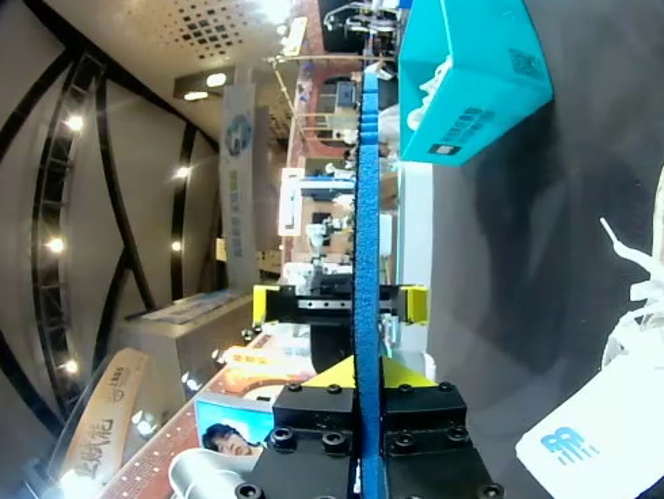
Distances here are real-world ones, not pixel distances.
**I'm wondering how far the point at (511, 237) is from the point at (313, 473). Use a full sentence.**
The vector from the point at (313, 473) to the point at (511, 237) has a length of 0.422 m.

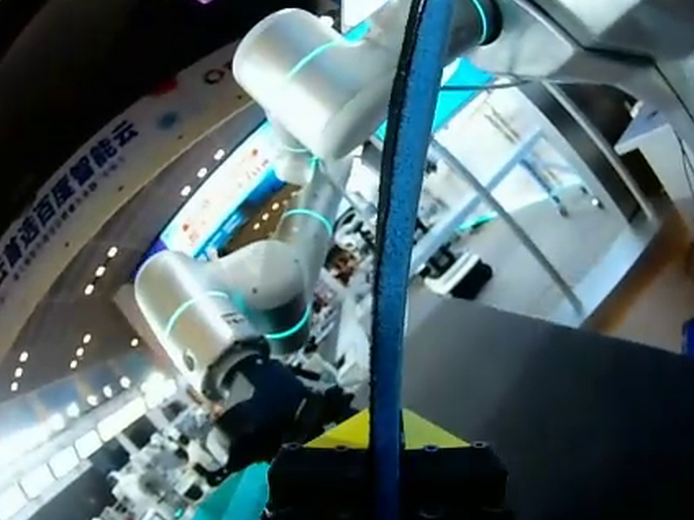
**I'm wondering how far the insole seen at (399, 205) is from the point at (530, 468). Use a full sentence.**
The vector from the point at (530, 468) to the insole seen at (399, 205) has a length of 0.361 m.

